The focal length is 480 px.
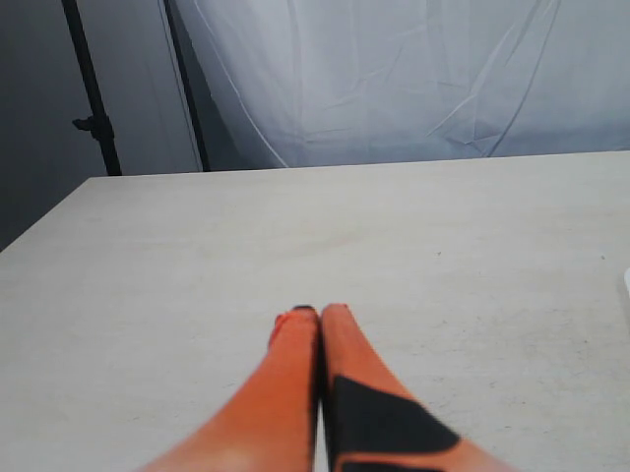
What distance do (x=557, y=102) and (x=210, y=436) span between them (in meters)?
0.787

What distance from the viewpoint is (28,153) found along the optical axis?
1.170 metres

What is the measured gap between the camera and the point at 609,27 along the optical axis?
67.3cm

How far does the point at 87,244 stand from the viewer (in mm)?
580

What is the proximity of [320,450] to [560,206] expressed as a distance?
416mm

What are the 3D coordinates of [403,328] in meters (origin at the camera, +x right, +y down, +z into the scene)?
(0.076, 0.097, 0.408)

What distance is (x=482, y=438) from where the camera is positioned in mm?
316

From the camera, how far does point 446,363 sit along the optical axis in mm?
373

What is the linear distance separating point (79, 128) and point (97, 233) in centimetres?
29.9

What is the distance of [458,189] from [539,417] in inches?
13.67

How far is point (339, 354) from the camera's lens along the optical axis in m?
0.091

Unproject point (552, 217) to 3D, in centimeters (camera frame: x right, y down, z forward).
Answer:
(26.8, 0.4, 54.7)

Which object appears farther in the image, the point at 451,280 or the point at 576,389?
the point at 451,280

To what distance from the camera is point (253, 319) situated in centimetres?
43.5

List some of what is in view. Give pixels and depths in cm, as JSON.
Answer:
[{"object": "dark stand", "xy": [93, 98], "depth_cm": 77.7}]

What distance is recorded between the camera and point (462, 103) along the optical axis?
742mm

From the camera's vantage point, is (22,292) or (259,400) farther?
(22,292)

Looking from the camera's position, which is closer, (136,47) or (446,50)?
(446,50)
